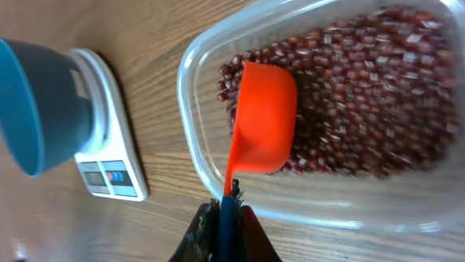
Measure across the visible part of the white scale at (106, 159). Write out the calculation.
Real span ≈ 21.8 cm
Edge pixels: (76, 48), (118, 199)
Span in pixels = √((118 − 76)² + (199 − 48)²) = 157 px
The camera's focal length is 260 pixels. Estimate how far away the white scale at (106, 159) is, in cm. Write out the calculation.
Depth = focal length × real span ÷ span in pixels = 260 × 21.8 ÷ 157 = 36.1 cm
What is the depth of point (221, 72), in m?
0.185
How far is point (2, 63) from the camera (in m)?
0.335
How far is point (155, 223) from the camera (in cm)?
36.4
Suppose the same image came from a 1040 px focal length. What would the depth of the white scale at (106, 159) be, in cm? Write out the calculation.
Depth = focal length × real span ÷ span in pixels = 1040 × 21.8 ÷ 157 = 144.4 cm
